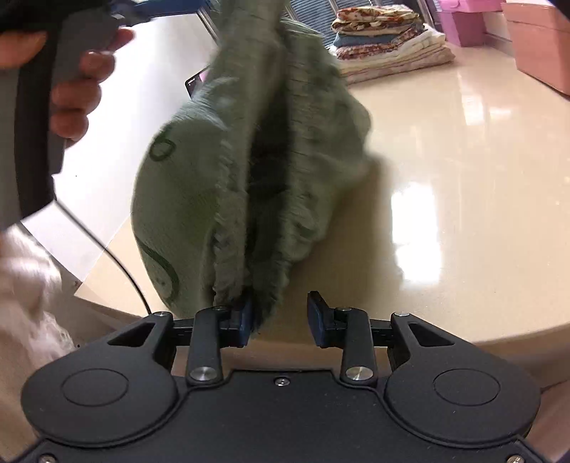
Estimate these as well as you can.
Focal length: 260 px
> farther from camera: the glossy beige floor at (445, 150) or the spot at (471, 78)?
spot at (471, 78)
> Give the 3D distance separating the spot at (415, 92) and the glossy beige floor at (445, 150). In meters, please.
0.181
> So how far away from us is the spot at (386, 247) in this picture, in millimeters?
172
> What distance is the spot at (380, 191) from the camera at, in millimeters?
213
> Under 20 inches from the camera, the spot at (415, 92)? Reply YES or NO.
YES
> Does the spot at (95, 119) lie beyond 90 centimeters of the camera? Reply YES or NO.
NO
